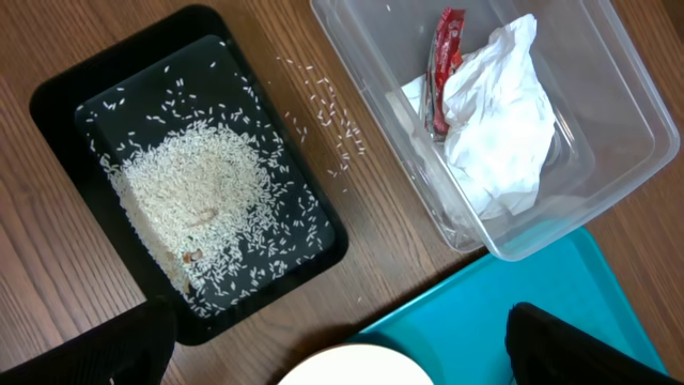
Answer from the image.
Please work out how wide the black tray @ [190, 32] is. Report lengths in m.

Roughly 0.196 m

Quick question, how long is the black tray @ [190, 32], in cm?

Roughly 27.4 cm

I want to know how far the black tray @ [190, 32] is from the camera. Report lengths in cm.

Roughly 33.1 cm

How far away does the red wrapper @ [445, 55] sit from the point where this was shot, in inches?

Roughly 13.5 in

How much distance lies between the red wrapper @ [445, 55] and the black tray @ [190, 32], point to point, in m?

Roughly 0.248 m

